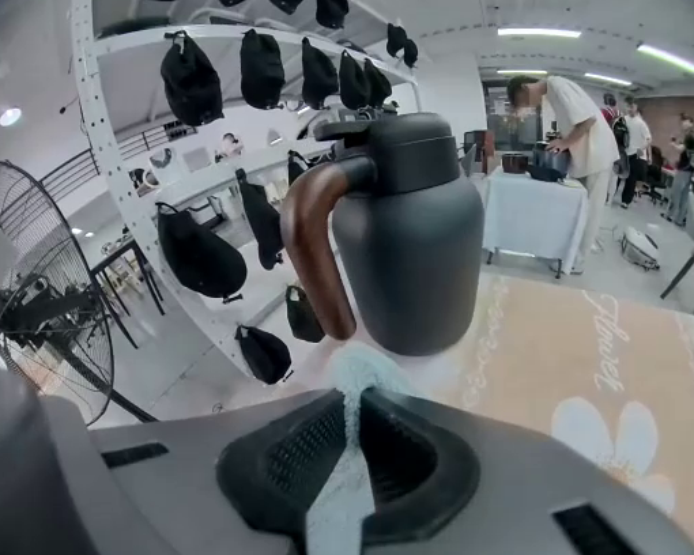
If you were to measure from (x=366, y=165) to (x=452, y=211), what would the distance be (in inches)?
2.56

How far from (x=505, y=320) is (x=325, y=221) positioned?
0.248 metres

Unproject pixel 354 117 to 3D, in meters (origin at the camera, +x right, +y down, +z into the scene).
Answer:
(0.038, -0.967, 1.062)

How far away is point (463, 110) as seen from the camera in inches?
140.65

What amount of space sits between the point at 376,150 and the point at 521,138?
635.9 centimetres

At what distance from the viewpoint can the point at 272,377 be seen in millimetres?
585

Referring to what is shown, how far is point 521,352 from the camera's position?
172 mm

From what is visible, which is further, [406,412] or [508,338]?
[508,338]

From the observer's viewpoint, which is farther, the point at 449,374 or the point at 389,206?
the point at 449,374

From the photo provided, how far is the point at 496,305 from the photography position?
235 mm

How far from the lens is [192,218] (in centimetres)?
35.3

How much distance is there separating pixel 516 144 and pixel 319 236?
20.844 feet

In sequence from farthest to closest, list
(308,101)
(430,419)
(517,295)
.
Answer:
(308,101), (517,295), (430,419)

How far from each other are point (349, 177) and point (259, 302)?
0.576 metres

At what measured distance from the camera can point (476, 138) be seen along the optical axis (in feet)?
11.586

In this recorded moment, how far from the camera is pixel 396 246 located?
0.137 meters

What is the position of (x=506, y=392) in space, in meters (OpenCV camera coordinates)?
(0.153, 0.110, 0.147)

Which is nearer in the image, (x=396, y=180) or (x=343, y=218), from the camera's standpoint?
(x=396, y=180)

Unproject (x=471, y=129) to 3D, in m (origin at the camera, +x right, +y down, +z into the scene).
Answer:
(2.855, -3.483, 3.726)

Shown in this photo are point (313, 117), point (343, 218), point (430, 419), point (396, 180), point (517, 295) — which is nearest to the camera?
point (430, 419)

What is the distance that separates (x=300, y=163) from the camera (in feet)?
1.973

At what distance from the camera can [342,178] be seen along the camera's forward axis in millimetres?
108

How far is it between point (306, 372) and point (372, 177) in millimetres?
221
